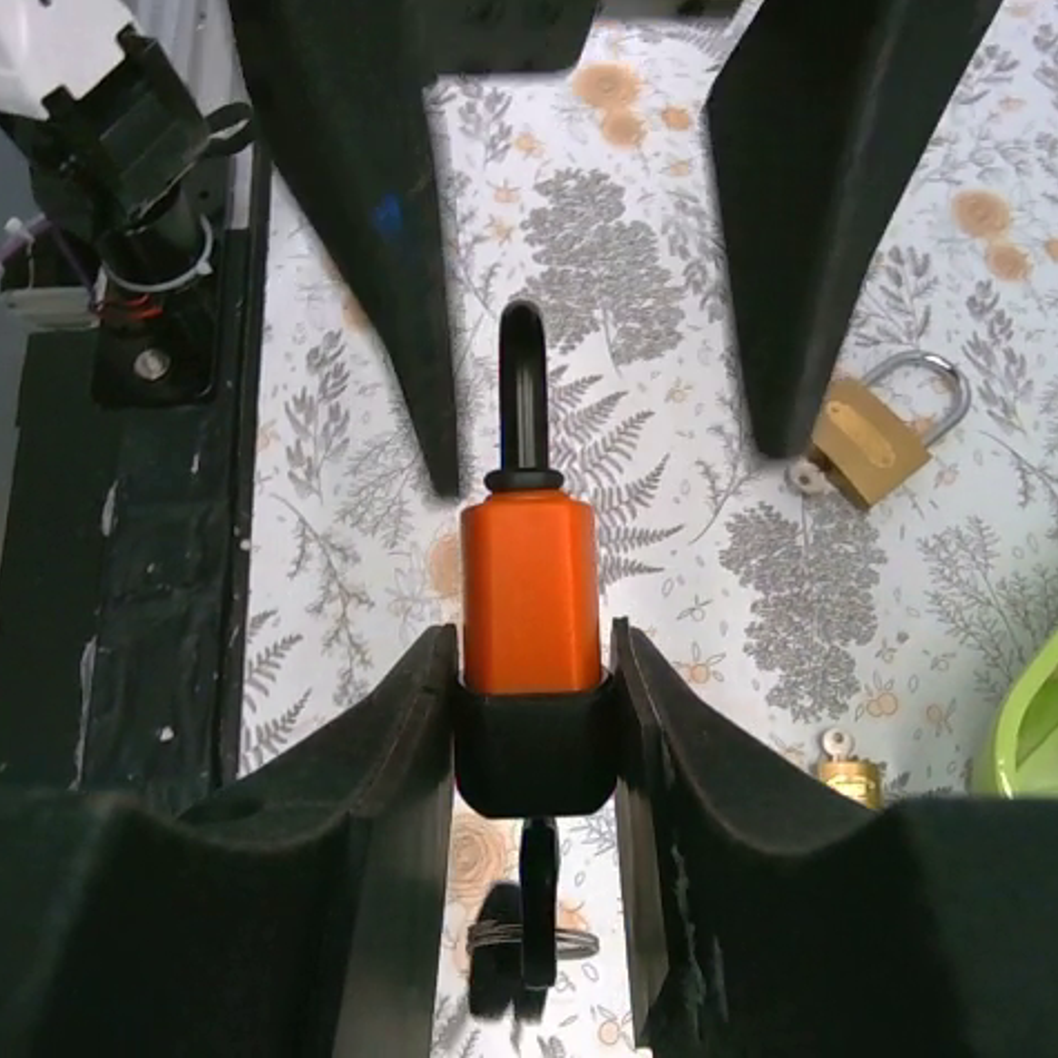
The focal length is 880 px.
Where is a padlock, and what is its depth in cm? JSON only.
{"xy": [869, 451], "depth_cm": 47.8}
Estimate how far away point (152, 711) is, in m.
0.433
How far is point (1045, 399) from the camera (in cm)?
51.3
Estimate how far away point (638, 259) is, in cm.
54.5
